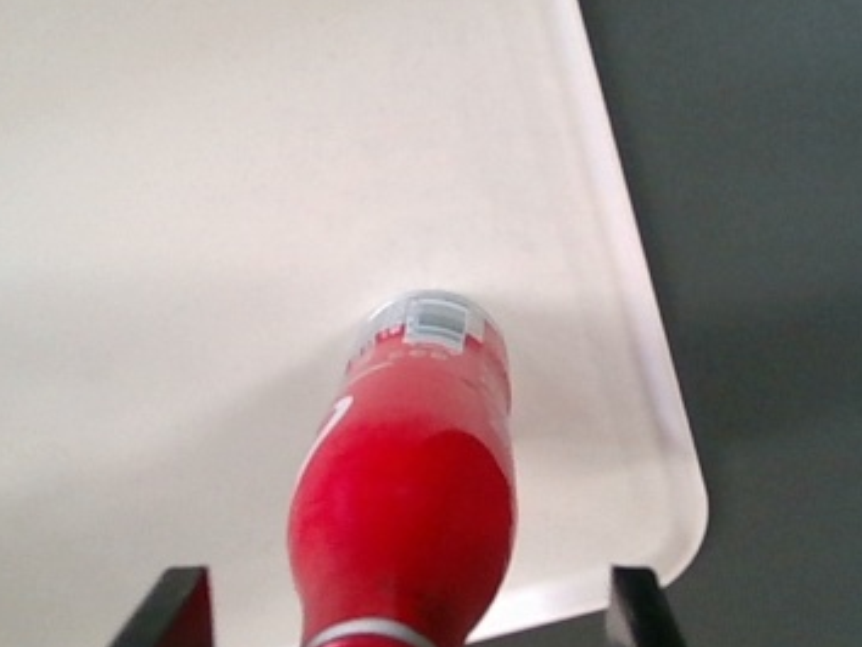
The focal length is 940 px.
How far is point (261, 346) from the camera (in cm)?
30.5
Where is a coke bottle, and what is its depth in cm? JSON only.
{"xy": [398, 502], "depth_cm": 17.0}
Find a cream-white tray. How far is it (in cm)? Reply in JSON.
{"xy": [105, 234], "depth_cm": 29.8}
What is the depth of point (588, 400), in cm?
30.8
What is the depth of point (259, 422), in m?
0.311
